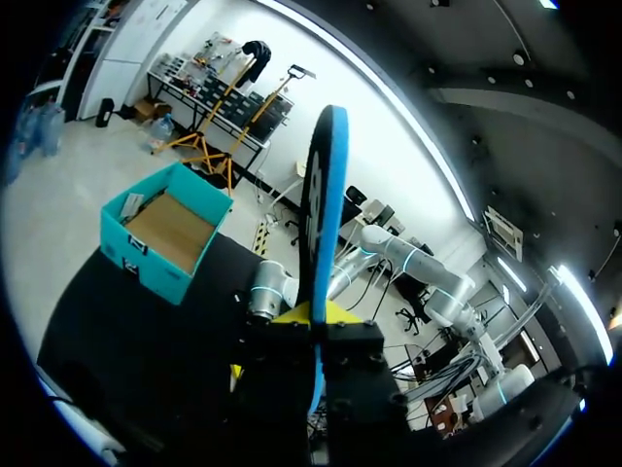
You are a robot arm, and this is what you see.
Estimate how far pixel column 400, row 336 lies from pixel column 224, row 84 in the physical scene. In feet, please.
16.1ft
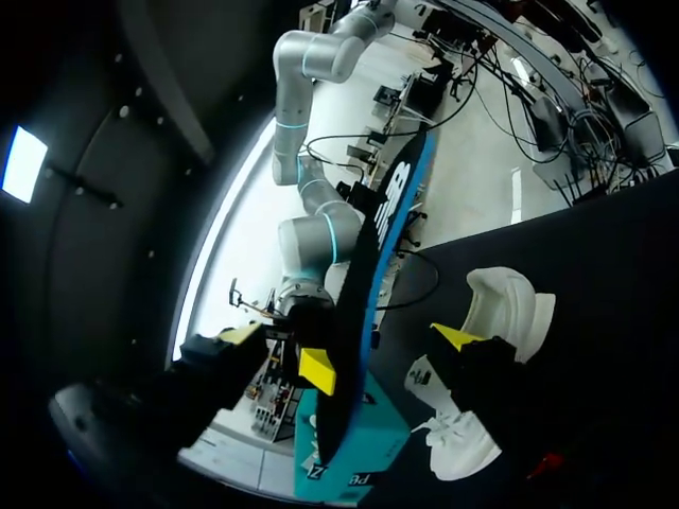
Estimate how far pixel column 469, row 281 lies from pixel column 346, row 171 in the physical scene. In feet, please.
12.1ft
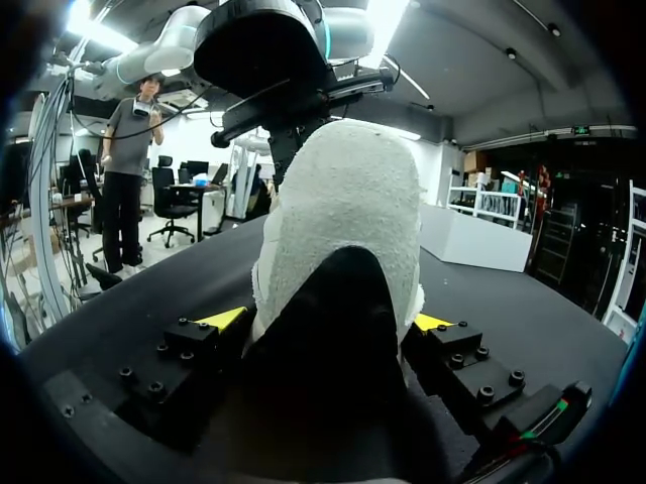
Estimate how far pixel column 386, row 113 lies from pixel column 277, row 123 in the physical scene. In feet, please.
16.6ft
